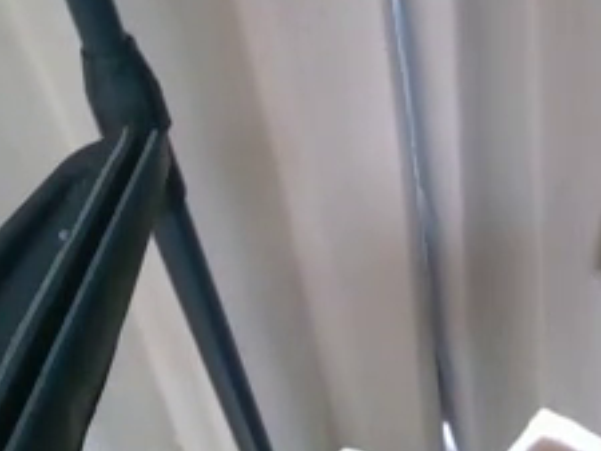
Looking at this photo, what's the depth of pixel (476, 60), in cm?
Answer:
67.4 centimeters
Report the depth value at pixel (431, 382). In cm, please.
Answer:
96.1 centimeters
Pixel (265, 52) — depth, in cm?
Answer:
71.5 centimeters
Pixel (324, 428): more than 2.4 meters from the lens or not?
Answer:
no
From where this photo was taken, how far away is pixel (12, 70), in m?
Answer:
0.702 meters
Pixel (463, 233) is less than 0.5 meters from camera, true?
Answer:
no
